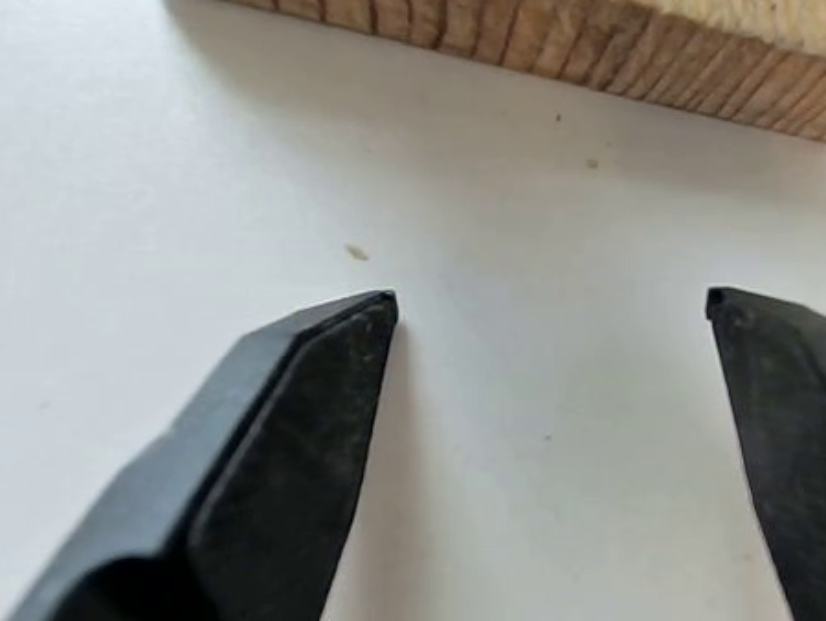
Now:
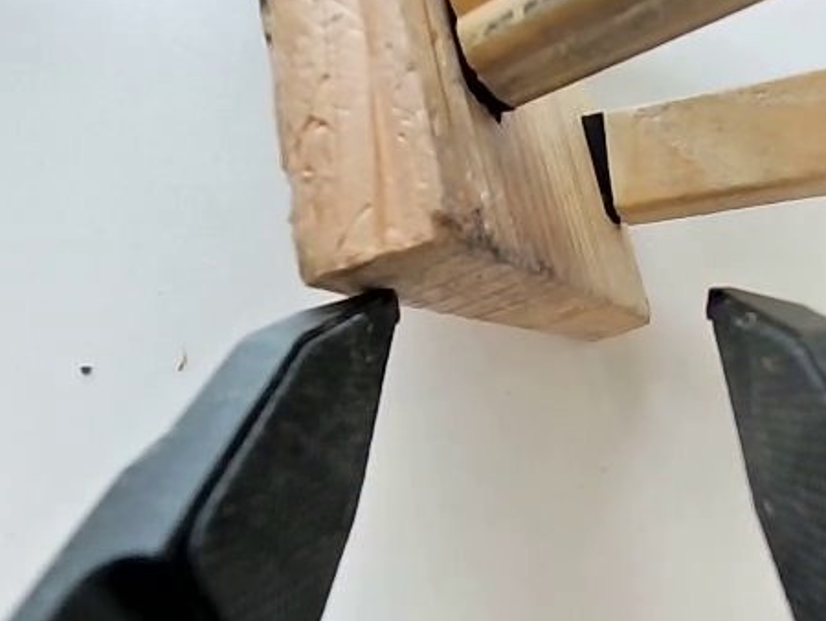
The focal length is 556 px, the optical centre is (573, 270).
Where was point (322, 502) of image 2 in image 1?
on the gripper
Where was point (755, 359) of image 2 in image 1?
on the gripper
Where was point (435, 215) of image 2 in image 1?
moved
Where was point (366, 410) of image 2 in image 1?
on the gripper
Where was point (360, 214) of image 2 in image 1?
moved
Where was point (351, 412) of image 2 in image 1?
on the gripper
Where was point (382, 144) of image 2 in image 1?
moved
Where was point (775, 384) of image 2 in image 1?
on the gripper
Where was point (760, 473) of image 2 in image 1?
on the gripper
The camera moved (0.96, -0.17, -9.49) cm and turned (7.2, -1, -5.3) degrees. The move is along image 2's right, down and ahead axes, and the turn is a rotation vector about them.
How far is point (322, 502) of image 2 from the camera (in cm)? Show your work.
In image 1: it moves with the camera, so can't triangulate
Depth ≈ 7.2 cm
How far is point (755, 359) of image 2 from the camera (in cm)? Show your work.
In image 1: it moves with the camera, so can't triangulate
Depth ≈ 8.2 cm
